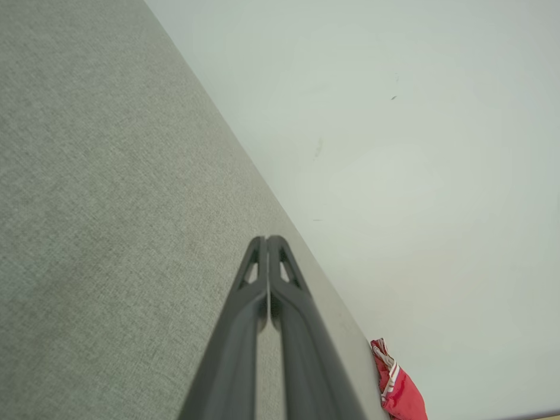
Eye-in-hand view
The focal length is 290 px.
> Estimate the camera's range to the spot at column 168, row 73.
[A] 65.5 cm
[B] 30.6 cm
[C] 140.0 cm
B
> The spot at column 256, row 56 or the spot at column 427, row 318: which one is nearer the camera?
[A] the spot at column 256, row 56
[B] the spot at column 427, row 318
A
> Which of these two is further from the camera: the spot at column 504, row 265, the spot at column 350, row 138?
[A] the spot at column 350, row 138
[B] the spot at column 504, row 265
B
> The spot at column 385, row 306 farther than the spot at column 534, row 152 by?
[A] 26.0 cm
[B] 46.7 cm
A
